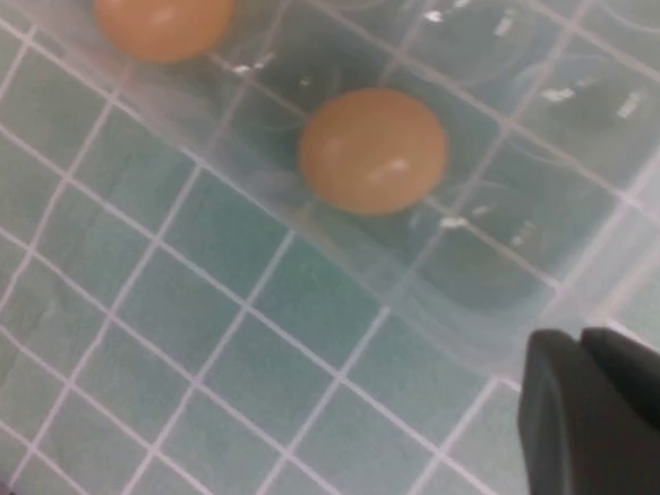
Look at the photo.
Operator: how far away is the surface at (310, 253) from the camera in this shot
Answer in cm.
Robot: 28cm
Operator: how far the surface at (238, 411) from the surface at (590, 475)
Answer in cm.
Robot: 23cm
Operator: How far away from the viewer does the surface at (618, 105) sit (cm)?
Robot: 25cm
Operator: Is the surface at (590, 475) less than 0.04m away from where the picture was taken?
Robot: No
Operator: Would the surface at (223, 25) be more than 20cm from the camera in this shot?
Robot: Yes
